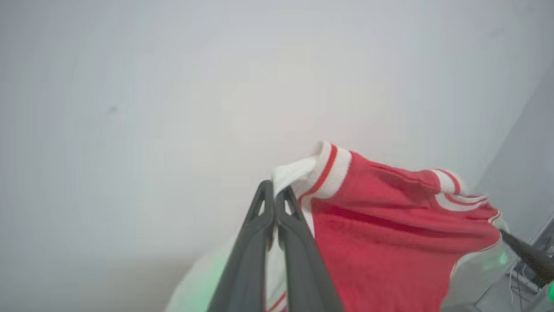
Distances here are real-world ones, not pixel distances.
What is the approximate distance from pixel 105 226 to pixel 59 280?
0.12 m

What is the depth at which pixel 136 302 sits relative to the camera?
336mm

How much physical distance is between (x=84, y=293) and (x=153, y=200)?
0.19 meters

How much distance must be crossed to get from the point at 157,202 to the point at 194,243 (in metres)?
0.09

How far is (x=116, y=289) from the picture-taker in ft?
1.04

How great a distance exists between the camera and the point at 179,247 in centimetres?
32.5

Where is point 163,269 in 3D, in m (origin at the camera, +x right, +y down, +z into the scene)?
(-0.180, 0.178, 0.329)

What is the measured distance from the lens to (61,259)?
276 mm

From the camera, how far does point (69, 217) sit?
0.26 metres

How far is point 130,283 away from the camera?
32.0 centimetres

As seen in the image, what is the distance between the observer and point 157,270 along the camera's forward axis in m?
0.33

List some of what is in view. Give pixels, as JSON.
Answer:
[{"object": "green light", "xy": [553, 290]}, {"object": "garment", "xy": [383, 236]}, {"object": "plain pale wall", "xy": [215, 85]}]

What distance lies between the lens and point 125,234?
291 millimetres

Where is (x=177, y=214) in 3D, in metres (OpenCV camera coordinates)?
(-0.141, 0.084, 0.304)

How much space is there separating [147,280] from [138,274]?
0.75 inches
